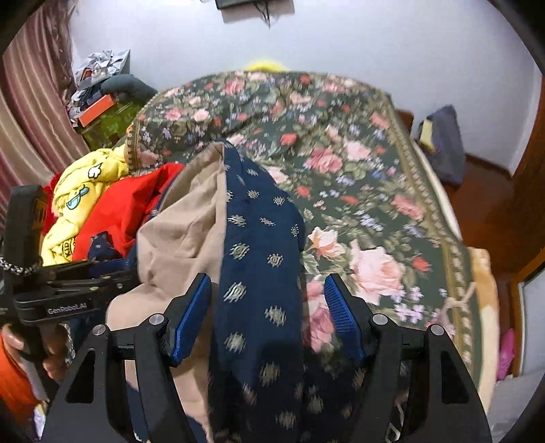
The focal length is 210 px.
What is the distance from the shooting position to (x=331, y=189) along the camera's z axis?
0.26m

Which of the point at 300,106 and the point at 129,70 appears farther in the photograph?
the point at 129,70

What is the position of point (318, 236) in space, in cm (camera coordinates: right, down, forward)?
(4.8, 1.0, 18.6)

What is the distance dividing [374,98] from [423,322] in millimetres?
533

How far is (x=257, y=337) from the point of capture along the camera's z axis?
0.316 feet

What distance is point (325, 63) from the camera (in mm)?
888

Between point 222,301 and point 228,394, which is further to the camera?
point 222,301

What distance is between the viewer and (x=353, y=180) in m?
0.30

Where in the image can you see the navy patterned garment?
(262,245)

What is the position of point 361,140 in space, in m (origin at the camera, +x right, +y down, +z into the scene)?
(0.189, -0.168, 0.360)

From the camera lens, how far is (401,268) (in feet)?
0.53

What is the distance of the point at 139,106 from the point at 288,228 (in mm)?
1714

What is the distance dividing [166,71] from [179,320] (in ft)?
5.37

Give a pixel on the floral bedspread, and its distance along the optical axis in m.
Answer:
(358, 170), 0.319 m

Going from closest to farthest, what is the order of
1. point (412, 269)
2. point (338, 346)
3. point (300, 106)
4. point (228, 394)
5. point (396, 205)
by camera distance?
point (228, 394) < point (338, 346) < point (412, 269) < point (396, 205) < point (300, 106)

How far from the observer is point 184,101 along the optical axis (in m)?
0.44

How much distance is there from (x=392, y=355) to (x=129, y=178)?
486mm

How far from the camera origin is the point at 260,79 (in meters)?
0.45

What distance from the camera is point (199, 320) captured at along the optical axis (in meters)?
0.09
